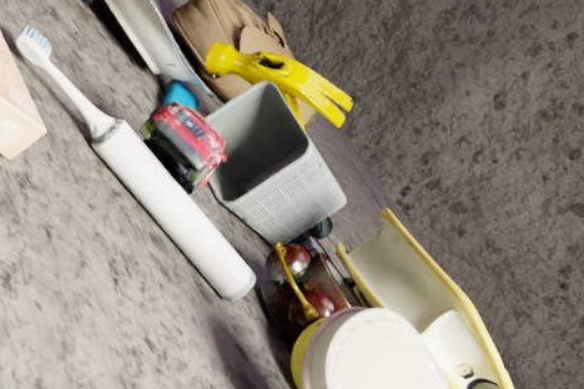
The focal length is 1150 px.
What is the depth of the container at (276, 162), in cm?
98.4
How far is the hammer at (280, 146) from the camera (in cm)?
110.9
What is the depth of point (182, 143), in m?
0.719
